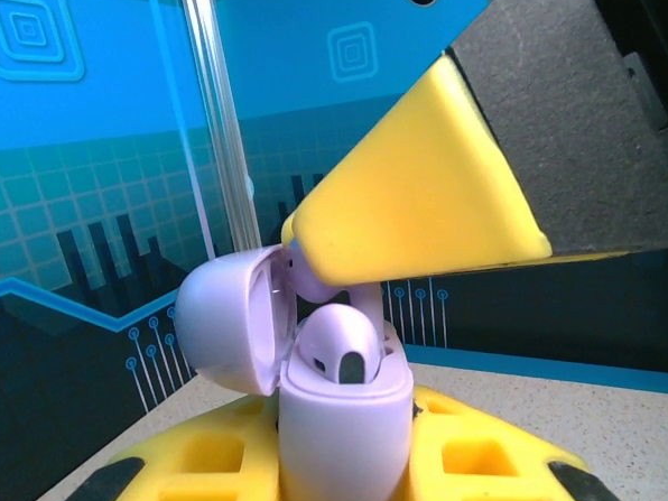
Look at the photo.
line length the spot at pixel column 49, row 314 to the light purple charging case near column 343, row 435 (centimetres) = 60
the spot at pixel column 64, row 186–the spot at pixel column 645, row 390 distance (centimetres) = 79
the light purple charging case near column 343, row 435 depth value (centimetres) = 6
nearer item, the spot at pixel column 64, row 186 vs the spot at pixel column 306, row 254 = spot at pixel column 306, row 254
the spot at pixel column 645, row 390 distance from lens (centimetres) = 55
